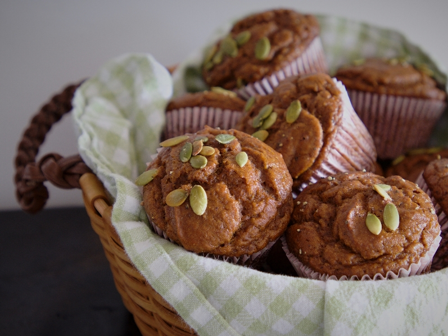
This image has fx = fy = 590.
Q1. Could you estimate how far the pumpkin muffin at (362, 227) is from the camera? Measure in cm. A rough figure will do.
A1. roughly 27 centimeters

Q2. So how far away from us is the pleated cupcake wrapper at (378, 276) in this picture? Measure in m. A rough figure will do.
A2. roughly 0.26 meters

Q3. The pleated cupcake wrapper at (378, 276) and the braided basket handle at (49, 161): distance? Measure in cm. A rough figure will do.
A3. roughly 18 centimeters

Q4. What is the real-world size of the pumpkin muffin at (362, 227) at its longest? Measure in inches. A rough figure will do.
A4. roughly 3 inches

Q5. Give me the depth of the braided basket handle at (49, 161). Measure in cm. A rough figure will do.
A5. roughly 31 centimeters

